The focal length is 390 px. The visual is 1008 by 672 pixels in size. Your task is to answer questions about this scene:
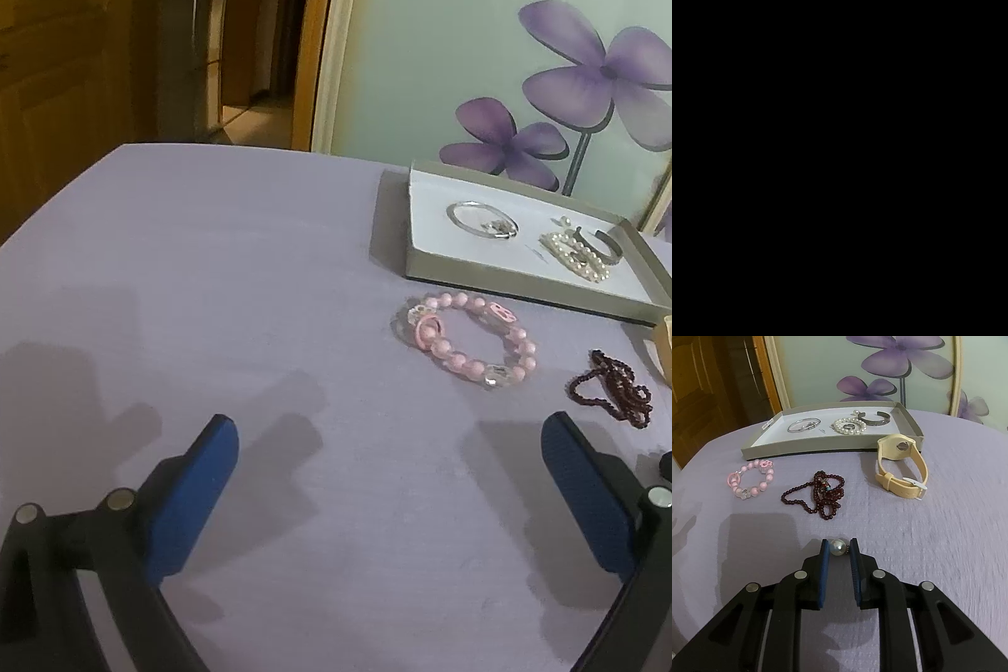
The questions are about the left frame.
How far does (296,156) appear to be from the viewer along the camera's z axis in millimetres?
426

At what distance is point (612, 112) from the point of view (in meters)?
0.55

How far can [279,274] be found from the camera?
0.28m

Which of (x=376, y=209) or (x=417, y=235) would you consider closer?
(x=417, y=235)

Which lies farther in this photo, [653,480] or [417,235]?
[417,235]

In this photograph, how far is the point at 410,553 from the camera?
15.5 cm

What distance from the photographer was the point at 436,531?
0.534 ft

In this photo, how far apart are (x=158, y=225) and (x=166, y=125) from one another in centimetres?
187.8

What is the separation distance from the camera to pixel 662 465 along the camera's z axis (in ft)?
0.56

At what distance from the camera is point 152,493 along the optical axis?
77 mm

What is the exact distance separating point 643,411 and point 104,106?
1.73 meters

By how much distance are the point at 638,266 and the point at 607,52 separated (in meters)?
0.53

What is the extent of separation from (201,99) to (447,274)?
251.8 cm

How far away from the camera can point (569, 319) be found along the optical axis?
271mm

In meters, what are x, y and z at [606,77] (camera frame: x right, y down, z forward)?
(0.527, -0.524, 0.498)

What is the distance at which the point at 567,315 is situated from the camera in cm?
27.3

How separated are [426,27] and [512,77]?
0.20 m

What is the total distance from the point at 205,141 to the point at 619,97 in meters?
2.49

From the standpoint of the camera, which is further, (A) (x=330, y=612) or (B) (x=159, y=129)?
(B) (x=159, y=129)

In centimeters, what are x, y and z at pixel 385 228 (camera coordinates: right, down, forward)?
(4.2, -9.7, 33.2)

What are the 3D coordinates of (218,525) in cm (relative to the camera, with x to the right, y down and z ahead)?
(-5.7, 8.8, 15.9)

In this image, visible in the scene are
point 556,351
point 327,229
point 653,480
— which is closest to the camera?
point 653,480

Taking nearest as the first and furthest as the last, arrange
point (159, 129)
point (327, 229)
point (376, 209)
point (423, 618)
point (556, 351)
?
point (423, 618), point (556, 351), point (327, 229), point (376, 209), point (159, 129)
